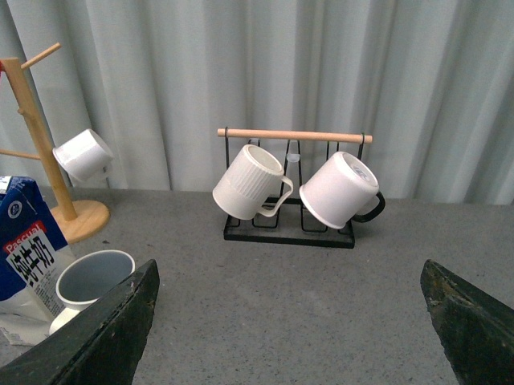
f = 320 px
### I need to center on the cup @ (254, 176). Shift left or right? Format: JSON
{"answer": "left"}

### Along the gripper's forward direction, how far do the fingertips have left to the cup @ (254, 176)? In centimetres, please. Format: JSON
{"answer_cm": 34.8}

